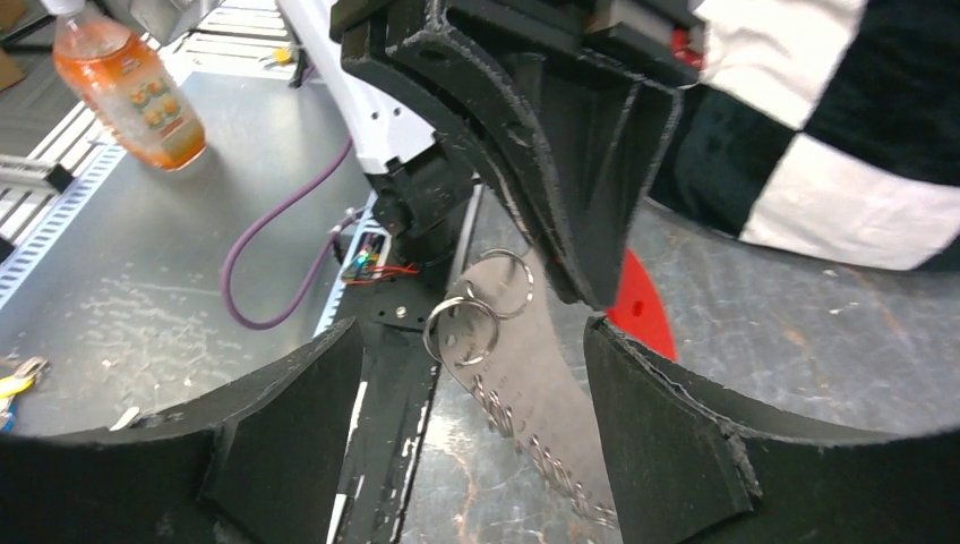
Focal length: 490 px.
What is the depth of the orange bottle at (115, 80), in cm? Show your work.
Physical size ~ 9.1 cm
Edges: (88, 106), (151, 49)
Size in the image = sqrt((151 - 88)**2 + (106 - 49)**2) = 85 px
Depth = focal length * physical size / size in the image = 490 * 9.1 / 85 = 52.5 cm
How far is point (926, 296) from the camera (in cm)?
49.3
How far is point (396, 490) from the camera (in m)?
0.408
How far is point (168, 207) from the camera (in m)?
0.577
